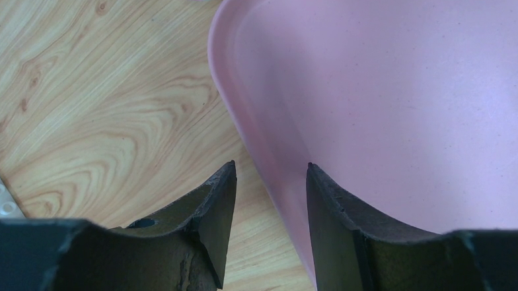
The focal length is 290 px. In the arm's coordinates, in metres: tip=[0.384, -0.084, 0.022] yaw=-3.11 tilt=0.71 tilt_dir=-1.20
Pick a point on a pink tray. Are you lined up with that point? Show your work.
Pink tray: at (380, 70)
Spot straight below the gripper: (274, 165)
Error right in the picture ≈ 0.051 m
Error up in the picture ≈ 0.050 m
Picture right, in the arm's axes = (cos(yaw), sin(yaw)) = (cos(-3.11), sin(-3.11)) = (-1.000, -0.032)
Picture up, in the arm's axes = (-sin(yaw), cos(yaw)) = (0.032, -1.000)
Move = error right × picture right + error up × picture up = 0.051 × (-1.000, -0.032) + 0.050 × (0.032, -1.000) = (-0.049, -0.052) m
Goal = tip + move = (0.384, -0.084) + (-0.049, -0.052) = (0.335, -0.136) m
Distance to move = √((-0.049)² + (-0.052)²) = 0.071 m
Lined up (within 0.02 m)? 0.071 ≥ 0.02, so no
